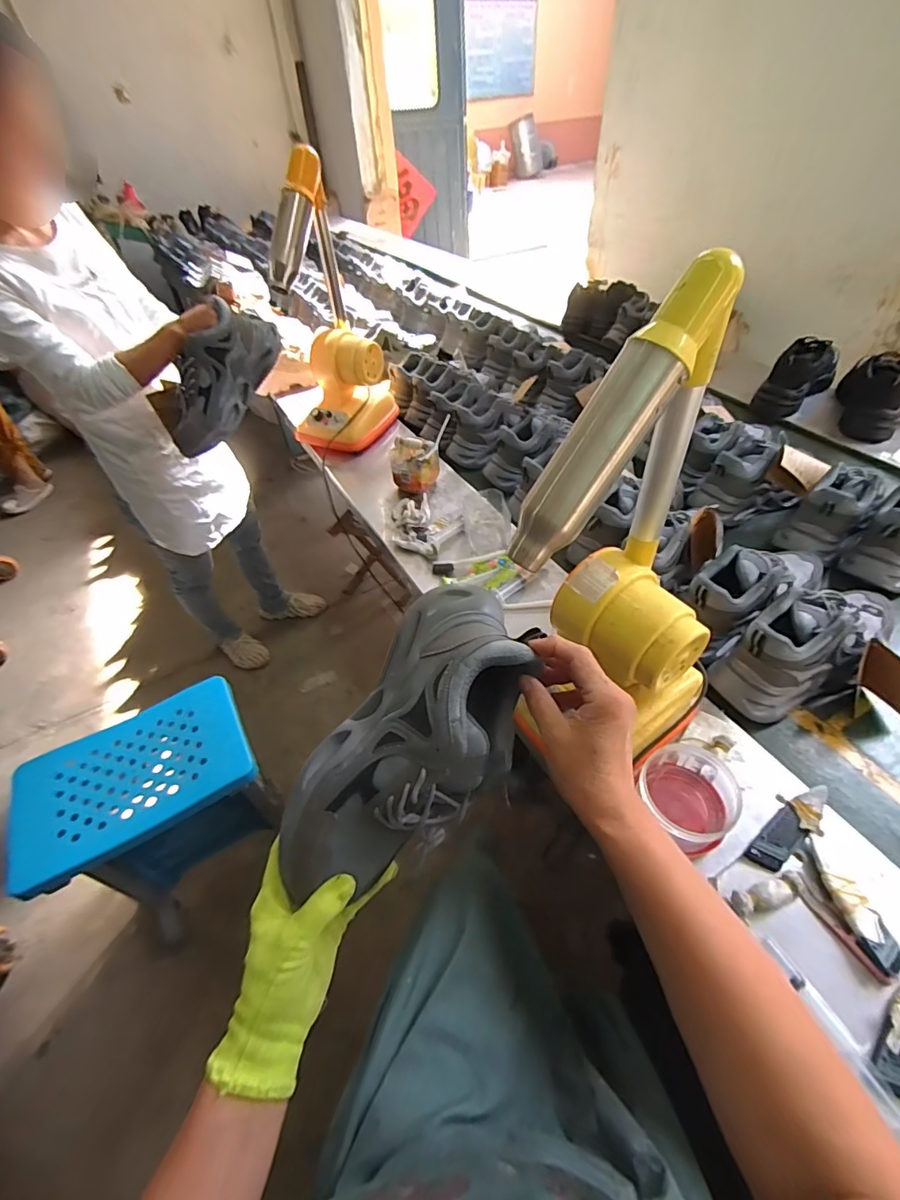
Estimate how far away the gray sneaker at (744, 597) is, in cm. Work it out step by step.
Edge pixels: (704, 654), (823, 570)
True size parallel to the image plane ≈ 22.8 cm
Size in the image = √((823 - 704)² + (654 - 570)²) = 146 px
Focal length ≈ 490 px
Depth = focal length × true size / size in the image = 490 × 22.8 / 146 = 76.5 cm
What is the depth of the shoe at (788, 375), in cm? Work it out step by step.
Edge pixels: (754, 420), (832, 343)
True size parallel to the image plane ≈ 27.3 cm
Size in the image = √((832 - 754)² + (420 - 343)²) = 110 px
Depth = focal length × true size / size in the image = 490 × 27.3 / 110 = 121.6 cm
